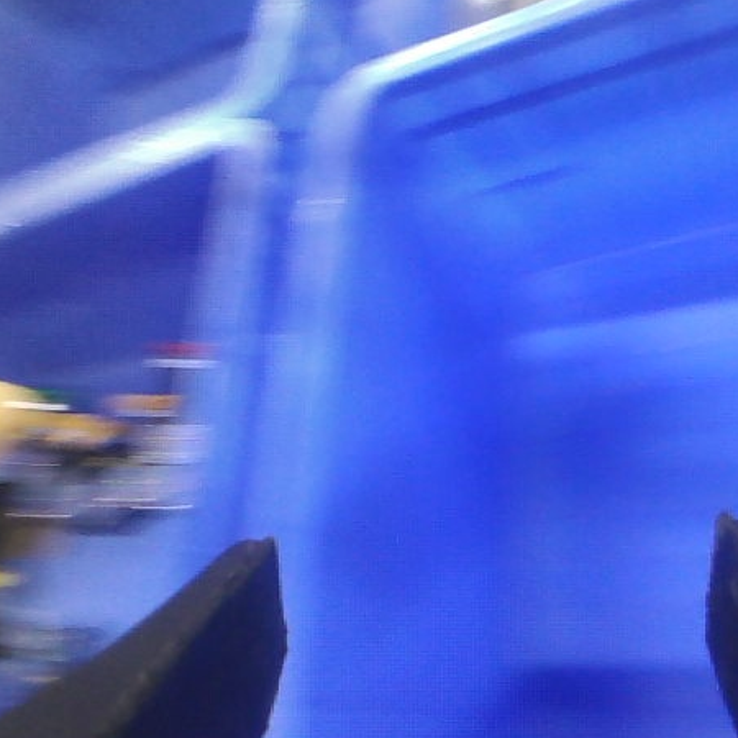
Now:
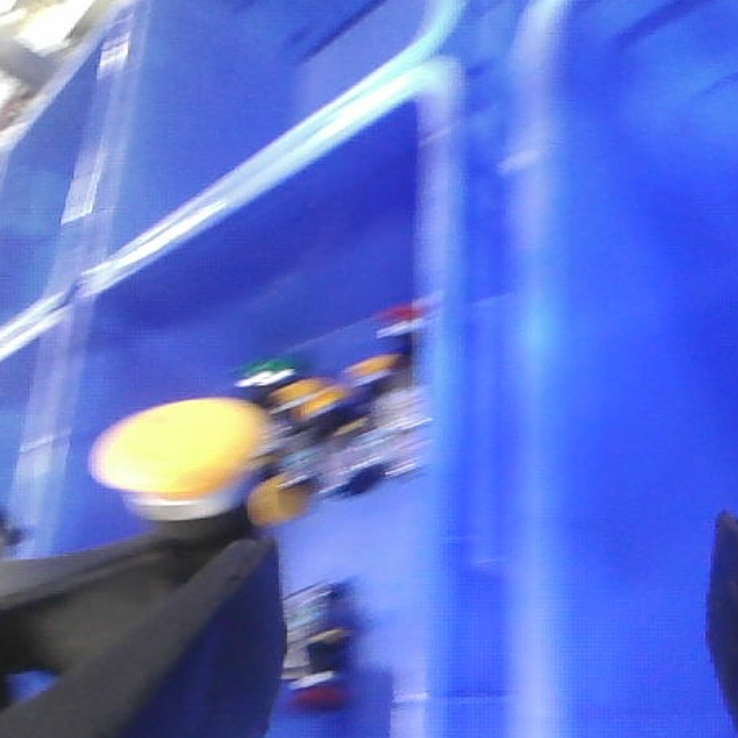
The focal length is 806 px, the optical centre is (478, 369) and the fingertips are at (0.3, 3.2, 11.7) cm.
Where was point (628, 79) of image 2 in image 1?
[413, 170]
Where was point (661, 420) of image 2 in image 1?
[421, 460]
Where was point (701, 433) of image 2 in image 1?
[455, 477]
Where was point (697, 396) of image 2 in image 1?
[454, 445]
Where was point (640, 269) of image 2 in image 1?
[413, 330]
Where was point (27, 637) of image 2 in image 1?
out of view
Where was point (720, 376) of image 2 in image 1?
[474, 432]
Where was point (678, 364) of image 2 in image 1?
[439, 416]
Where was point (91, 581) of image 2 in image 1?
out of view
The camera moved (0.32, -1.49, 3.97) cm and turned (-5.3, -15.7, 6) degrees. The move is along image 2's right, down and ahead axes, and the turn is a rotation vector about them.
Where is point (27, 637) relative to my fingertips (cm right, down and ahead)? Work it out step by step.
Same point in image 1: out of view, so can't triangulate
Depth ≈ 22.2 cm
Right of the camera = (x - centre x) × depth / focal length = (27 - 478) × 22.2 / 806 = -12.4 cm
Down from the camera = (y - centre y) × depth / focal length = (637 - 369) × 22.2 / 806 = 7.4 cm
Offset = (right, down, depth) - fingertips = (-12.4, 7.4, 22.2) - (0.3, 3.2, 11.7) = (-12.7, 4.2, 10.5) cm
Would closing now pinch that exact spot? no
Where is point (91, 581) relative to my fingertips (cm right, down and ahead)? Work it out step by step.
Same point in image 1: out of view, so can't triangulate
Depth ≈ 21.5 cm
Right of the camera = (x - centre x) × depth / focal length = (91 - 478) × 21.5 / 806 = -10.3 cm
Down from the camera = (y - centre y) × depth / focal length = (581 - 369) × 21.5 / 806 = 5.7 cm
Offset = (right, down, depth) - fingertips = (-10.3, 5.7, 21.5) - (0.3, 3.2, 11.7) = (-10.6, 2.5, 9.8) cm
Would closing now pinch that exact spot? no
